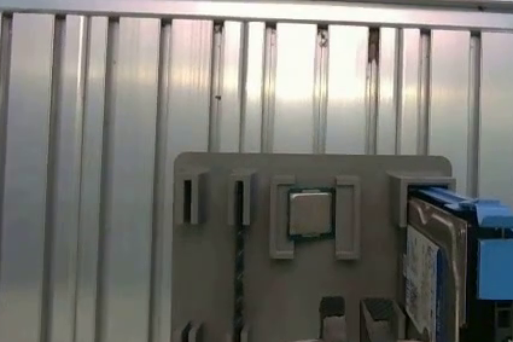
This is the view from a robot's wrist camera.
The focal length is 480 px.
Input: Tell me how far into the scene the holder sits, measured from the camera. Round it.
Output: 35 centimeters.
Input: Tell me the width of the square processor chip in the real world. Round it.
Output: 3 centimeters.
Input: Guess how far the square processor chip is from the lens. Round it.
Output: 35 centimeters.
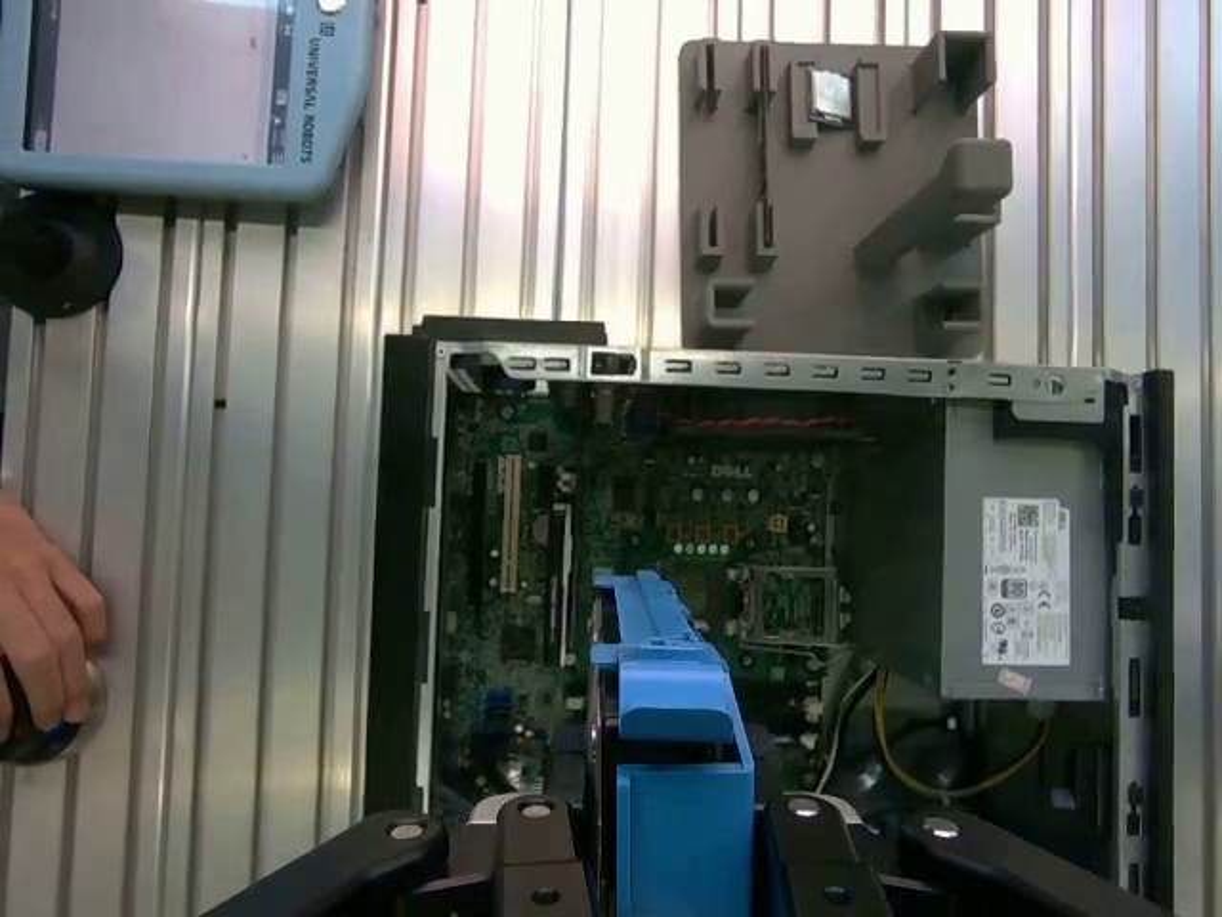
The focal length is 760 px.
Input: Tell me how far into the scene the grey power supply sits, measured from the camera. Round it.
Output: 35 centimeters.
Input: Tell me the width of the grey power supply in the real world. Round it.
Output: 14 centimeters.
